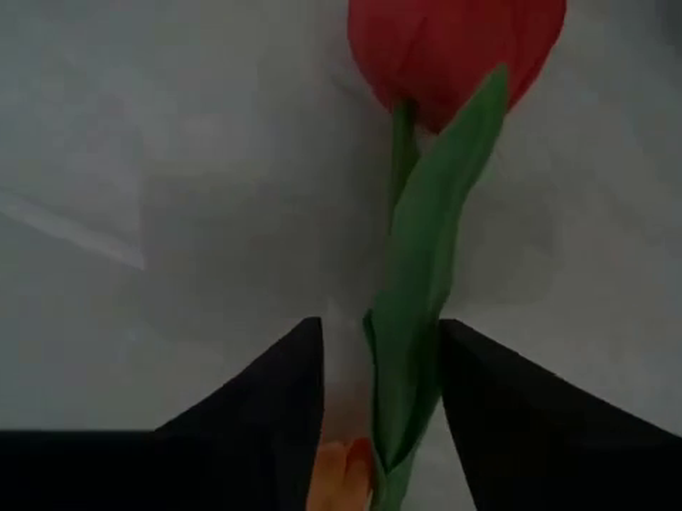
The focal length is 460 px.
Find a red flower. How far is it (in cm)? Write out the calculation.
Location: (429, 44)
Edges: (358, 66), (542, 66)
Apparent span = 542 - 358 = 184 px
Real span ≈ 3.5 cm
Depth = focal length × real span / apparent span = 460 × 3.5 / 184 = 8.8 cm
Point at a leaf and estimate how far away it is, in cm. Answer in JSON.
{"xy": [401, 320], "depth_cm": 9.6}
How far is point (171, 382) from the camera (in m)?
0.13
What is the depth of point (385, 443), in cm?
10.5
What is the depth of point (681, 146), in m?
0.11
